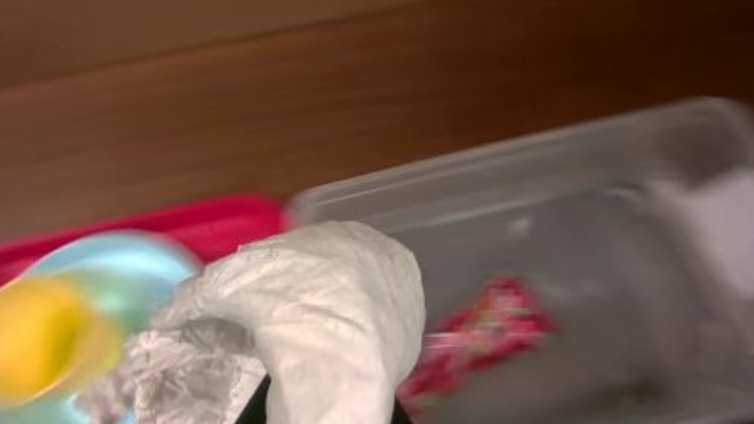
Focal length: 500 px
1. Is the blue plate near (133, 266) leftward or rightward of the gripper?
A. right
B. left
B
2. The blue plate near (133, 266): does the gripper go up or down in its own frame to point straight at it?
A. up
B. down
B
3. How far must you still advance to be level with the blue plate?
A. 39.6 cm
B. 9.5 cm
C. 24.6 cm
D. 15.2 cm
C
